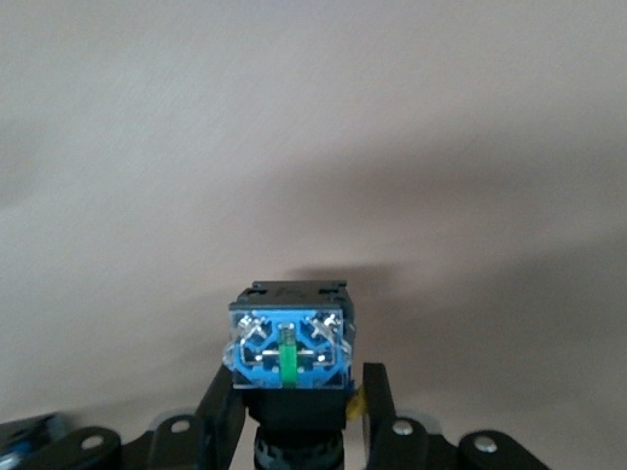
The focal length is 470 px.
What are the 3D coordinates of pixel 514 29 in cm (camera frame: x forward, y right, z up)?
(16.5, 7.3, 7.5)

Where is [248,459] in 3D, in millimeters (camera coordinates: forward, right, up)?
(205, -28, -97)

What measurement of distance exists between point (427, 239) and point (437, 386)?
6.3 cm

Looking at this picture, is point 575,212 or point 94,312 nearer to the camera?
point 575,212

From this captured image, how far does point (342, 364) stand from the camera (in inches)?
5.22

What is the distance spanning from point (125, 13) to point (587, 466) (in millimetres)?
264

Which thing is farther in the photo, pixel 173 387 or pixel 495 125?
pixel 173 387

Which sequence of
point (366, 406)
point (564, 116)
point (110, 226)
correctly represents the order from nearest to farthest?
1. point (366, 406)
2. point (564, 116)
3. point (110, 226)

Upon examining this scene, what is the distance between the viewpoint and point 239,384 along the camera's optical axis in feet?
0.448

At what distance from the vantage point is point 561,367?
0.189 m

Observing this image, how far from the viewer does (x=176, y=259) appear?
0.193m

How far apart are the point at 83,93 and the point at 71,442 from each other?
13.0 cm

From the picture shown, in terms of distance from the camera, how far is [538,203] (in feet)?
0.580

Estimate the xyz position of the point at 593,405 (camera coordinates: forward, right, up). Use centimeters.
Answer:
(19.1, 11.7, -7.1)

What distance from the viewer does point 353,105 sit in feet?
0.575

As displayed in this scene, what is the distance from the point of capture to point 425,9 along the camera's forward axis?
0.545 ft

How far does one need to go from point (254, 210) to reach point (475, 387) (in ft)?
0.384

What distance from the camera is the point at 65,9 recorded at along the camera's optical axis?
177mm

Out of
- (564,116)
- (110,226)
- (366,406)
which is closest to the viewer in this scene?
(366,406)

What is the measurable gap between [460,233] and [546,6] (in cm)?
8.9

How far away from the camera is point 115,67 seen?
0.180 metres

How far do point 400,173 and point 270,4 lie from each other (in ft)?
0.261

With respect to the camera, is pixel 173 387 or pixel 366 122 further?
pixel 173 387
